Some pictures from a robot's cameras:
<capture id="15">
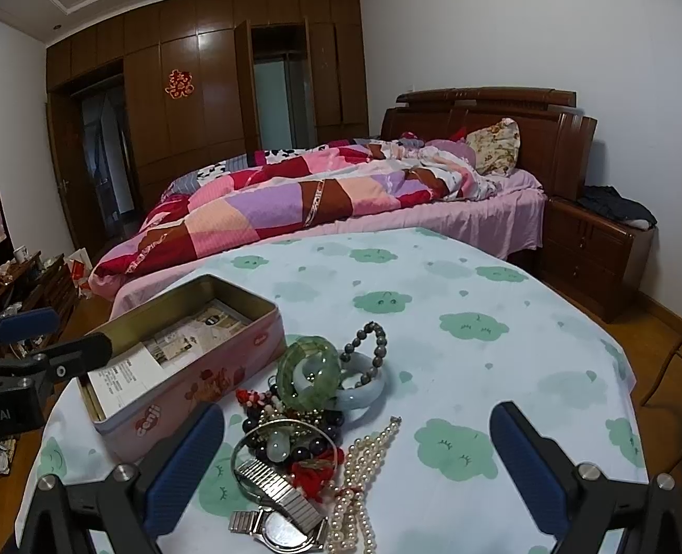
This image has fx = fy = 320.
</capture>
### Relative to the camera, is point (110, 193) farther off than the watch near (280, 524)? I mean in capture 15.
yes

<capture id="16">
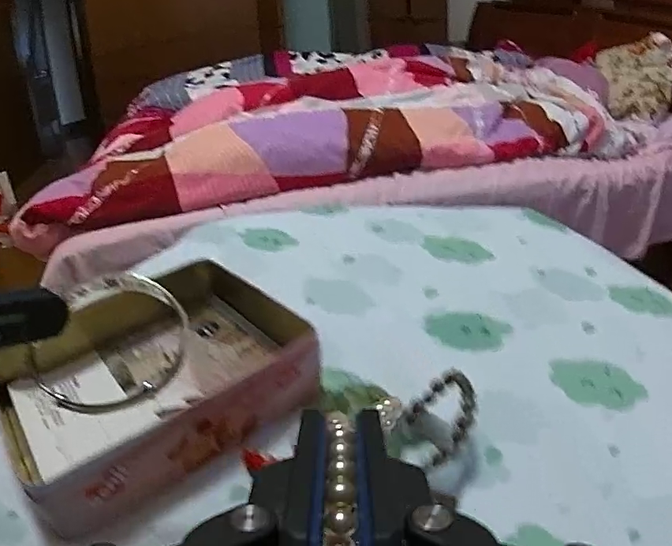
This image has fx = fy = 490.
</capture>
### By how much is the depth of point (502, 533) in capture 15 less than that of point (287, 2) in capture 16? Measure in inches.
137.0 inches

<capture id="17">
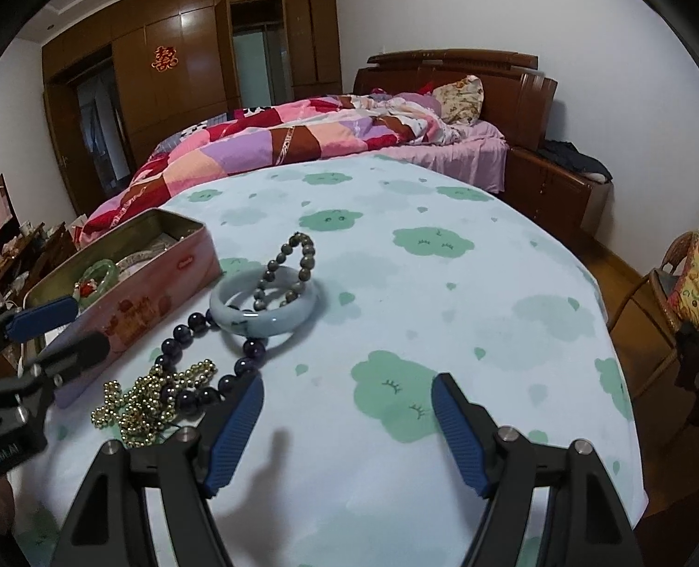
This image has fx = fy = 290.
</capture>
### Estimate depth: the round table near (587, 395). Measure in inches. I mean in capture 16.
around 10.9 inches

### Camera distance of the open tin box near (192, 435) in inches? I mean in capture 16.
around 9.5 inches

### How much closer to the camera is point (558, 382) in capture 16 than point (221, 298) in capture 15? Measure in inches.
3.2 inches

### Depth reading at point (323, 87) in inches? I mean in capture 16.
around 50.3 inches

